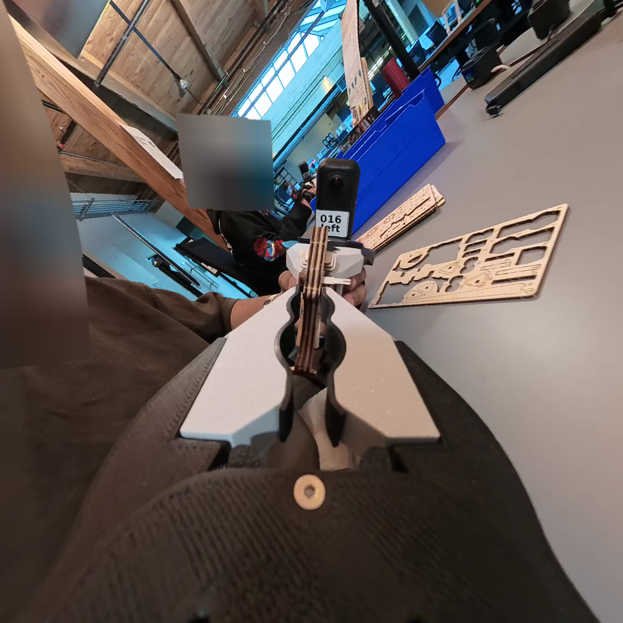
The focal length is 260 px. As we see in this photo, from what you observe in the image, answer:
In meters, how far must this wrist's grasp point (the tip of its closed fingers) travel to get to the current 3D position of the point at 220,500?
0.116

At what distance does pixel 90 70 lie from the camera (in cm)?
264.3

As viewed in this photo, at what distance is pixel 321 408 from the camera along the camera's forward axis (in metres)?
0.285

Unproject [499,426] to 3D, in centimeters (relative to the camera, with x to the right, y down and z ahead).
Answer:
(9.9, 6.1, 13.8)

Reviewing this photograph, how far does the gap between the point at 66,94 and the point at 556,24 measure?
7.385 feet

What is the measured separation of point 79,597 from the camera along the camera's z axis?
1.51 inches

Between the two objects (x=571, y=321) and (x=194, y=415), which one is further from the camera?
(x=571, y=321)

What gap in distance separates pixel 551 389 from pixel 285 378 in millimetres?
140

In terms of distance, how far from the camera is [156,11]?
10.225 feet

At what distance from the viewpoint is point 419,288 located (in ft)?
0.870

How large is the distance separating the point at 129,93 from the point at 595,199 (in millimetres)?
4922

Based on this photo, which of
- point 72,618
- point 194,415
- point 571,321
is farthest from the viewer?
point 571,321

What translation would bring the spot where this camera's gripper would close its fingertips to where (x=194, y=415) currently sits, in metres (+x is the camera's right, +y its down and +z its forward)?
(-0.030, 0.042, -0.085)

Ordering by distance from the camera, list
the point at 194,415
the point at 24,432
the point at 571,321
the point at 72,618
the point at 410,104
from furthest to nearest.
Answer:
1. the point at 410,104
2. the point at 24,432
3. the point at 571,321
4. the point at 194,415
5. the point at 72,618

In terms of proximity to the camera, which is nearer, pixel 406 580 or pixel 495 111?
pixel 406 580

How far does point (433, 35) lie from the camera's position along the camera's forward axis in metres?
4.100

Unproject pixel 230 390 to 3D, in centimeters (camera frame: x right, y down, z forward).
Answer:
(-2.3, 2.3, 7.5)

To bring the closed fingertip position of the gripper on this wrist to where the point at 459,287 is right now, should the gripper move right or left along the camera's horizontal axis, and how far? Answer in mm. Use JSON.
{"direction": "right", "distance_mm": 126}

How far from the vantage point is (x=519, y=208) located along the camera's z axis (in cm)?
23.7

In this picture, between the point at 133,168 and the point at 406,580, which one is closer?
the point at 406,580

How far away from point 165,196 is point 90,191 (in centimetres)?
353.1

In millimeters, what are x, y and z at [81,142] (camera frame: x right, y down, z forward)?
(-3080, -2258, 3502)

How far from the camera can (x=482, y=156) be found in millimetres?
360

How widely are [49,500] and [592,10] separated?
2.910 feet

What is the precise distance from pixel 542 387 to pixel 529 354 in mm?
22

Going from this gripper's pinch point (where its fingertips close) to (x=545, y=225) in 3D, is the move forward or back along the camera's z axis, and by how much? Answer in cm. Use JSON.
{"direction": "forward", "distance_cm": 5.0}

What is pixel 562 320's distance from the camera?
0.487 feet
